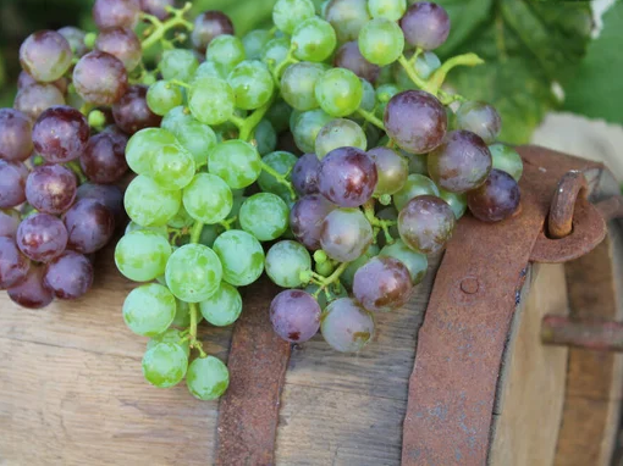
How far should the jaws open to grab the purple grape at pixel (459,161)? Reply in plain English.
About 0.7 inches, judging by the image.
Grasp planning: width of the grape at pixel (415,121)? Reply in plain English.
Just about 0.6 inches.
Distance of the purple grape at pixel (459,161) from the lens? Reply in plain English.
Its depth is about 12.2 inches.
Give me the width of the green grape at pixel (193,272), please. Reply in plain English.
I'd estimate 0.6 inches.
